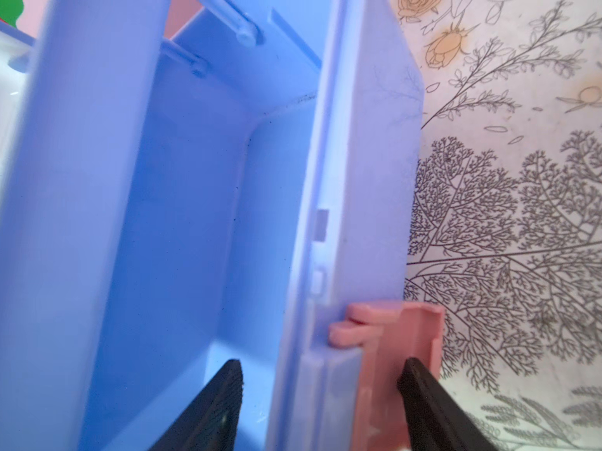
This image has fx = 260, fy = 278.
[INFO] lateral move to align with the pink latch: right: 2 centimeters
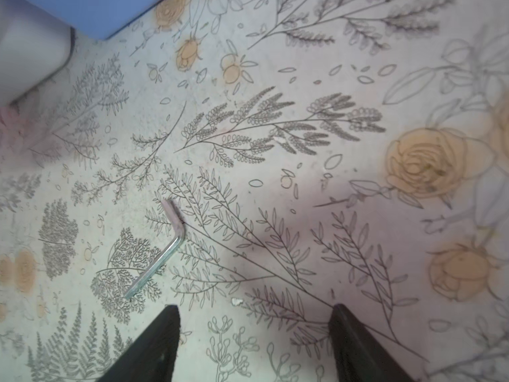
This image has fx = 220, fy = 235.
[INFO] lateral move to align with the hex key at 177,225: left: 5 centimeters
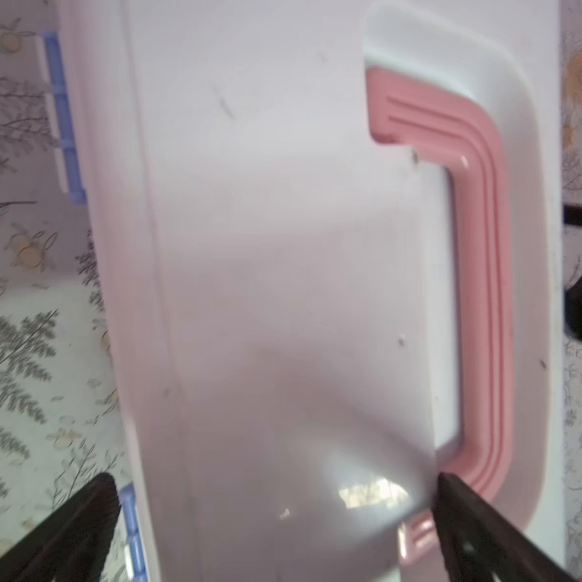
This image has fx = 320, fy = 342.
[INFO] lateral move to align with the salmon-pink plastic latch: right: 4 centimeters
